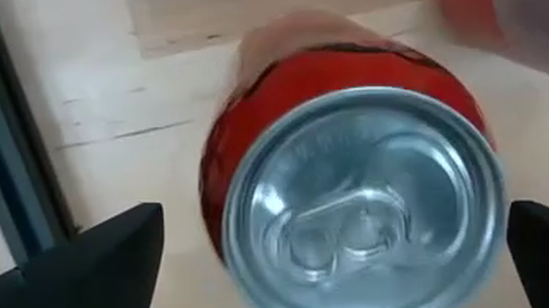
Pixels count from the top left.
How much should the hand move up or down, in its own frame, to line up with the can at pixel column 356, row 205 in cm?
1.1cm up
